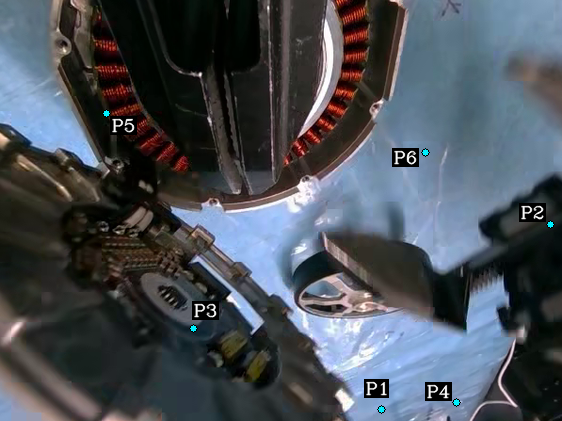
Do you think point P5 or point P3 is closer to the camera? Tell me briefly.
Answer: Point P3 is closest.
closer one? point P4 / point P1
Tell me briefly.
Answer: Point P1 is nearer the lens.
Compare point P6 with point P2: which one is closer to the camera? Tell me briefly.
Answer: Going with point P2.
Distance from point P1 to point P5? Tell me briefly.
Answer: About 0.583m apart.
